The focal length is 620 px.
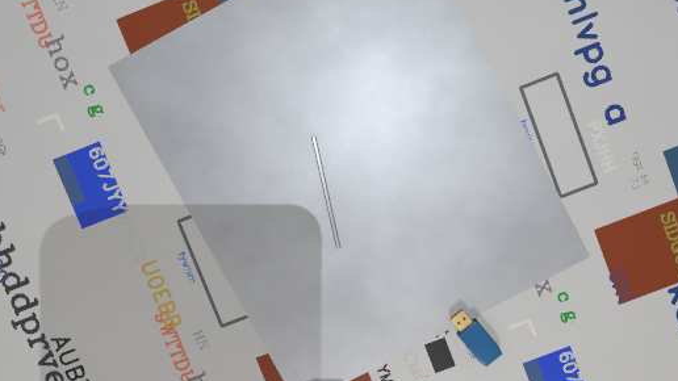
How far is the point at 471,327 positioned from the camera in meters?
0.453

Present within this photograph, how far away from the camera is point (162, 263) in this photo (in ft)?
1.524

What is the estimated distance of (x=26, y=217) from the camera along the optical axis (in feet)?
1.522

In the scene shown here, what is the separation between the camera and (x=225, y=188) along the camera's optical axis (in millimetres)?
457

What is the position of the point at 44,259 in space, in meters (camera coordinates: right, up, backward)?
(-0.221, -0.052, -0.467)

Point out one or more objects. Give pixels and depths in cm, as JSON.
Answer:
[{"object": "plug", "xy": [476, 338], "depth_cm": 45.4}]

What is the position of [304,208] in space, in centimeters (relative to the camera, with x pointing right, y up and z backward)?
(-2.6, -1.3, -45.7)

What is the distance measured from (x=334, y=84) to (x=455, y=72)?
8.8 cm

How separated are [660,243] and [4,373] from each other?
0.502 m

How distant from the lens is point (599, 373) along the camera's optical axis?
1.522 feet

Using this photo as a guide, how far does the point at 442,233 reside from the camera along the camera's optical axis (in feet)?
1.497

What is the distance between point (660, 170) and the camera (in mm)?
448

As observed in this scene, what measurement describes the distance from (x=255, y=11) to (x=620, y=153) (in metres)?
0.285

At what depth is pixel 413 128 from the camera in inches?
17.68

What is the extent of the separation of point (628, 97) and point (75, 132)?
1.327 ft
